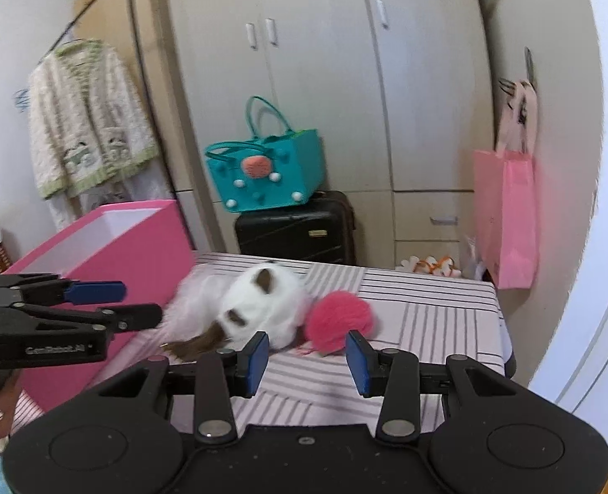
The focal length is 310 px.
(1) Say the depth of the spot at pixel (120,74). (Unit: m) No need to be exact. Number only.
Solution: 1.01
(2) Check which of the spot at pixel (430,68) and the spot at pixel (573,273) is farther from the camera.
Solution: spot at pixel (430,68)
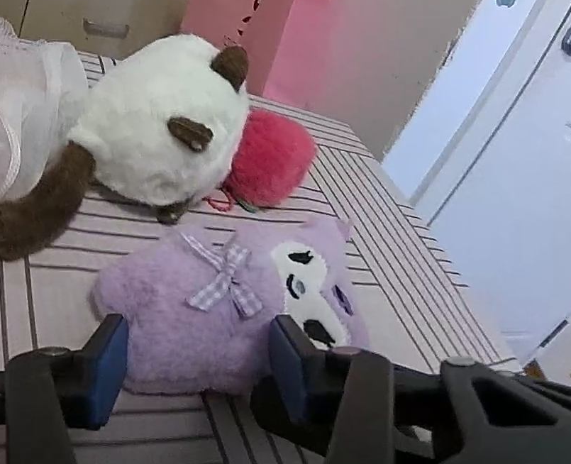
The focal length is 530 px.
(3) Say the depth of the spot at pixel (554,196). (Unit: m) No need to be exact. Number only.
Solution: 0.83
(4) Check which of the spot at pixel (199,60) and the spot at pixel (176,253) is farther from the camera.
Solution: spot at pixel (199,60)
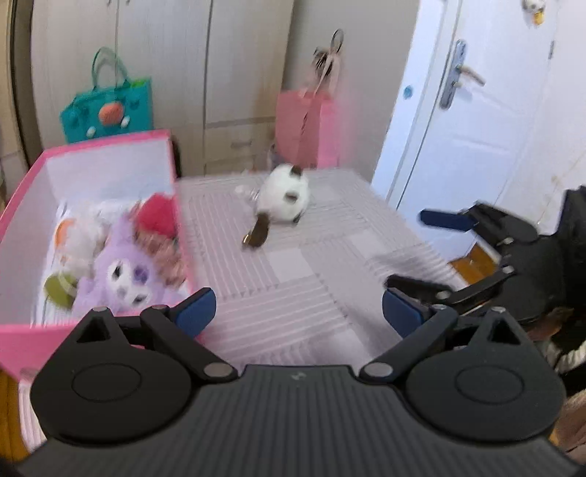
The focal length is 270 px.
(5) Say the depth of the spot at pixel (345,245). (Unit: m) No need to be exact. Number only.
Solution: 0.39
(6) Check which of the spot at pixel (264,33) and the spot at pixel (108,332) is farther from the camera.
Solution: spot at pixel (264,33)
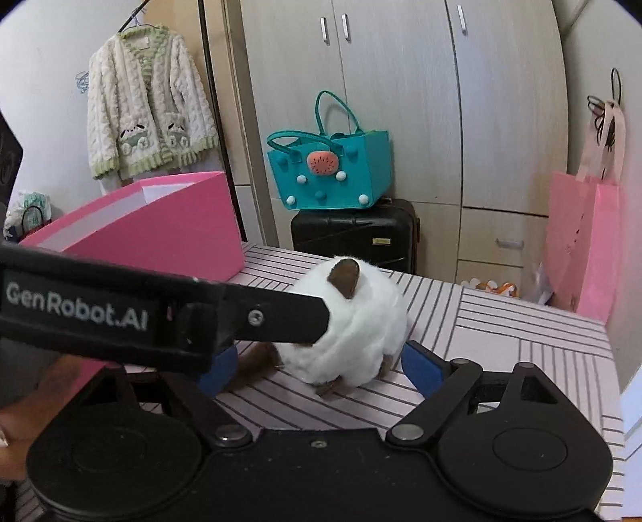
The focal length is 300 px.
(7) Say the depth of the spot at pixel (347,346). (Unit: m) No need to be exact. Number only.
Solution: 0.15
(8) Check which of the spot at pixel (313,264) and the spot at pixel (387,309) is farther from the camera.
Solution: spot at pixel (313,264)
